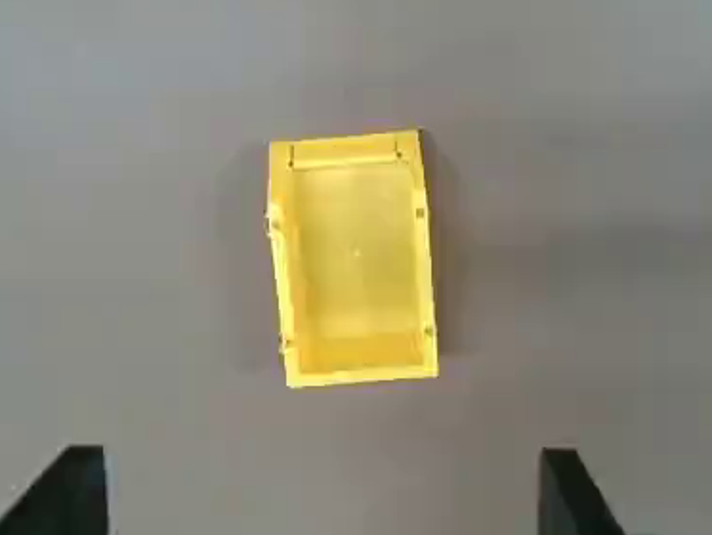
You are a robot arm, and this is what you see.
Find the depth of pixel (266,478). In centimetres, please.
66.1 cm
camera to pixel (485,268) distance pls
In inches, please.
24.1 in
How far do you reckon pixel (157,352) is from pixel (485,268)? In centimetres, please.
28.4 cm
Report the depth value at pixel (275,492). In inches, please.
26.1 in
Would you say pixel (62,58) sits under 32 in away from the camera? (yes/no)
Yes
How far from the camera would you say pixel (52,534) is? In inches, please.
4.8 in
